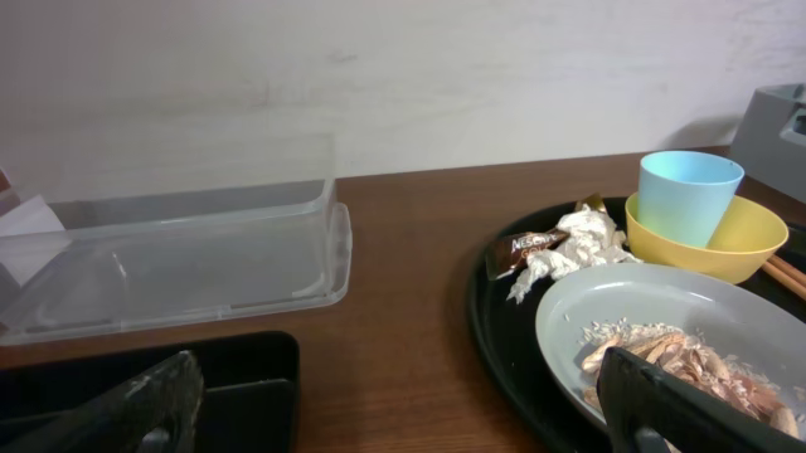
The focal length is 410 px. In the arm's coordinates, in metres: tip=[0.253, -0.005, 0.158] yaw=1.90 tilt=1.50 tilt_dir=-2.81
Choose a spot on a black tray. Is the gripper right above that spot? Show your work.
Black tray: at (501, 320)
Spot straight below the gripper: below the picture
Offset right in the picture ≈ 0.071 m
Offset up in the picture ≈ 0.188 m
Picture right, in the arm's axes = (cos(yaw), sin(yaw)) = (cos(1.90), sin(1.90)) = (-0.323, 0.946)
Picture up, in the arm's axes = (-sin(yaw), cos(yaw)) = (-0.946, -0.323)
Move = offset right · picture right + offset up · picture up = 0.071 · (-0.323, 0.946) + 0.188 · (-0.946, -0.323) = (-0.201, 0.006) m
New position = tip + move = (0.253, -0.005) + (-0.201, 0.006) = (0.052, 0.001) m
Distance to move = √((-0.201)² + 0.006²) = 0.201 m
Lined up (within 0.02 m)? 0.201 ≥ 0.02, so no
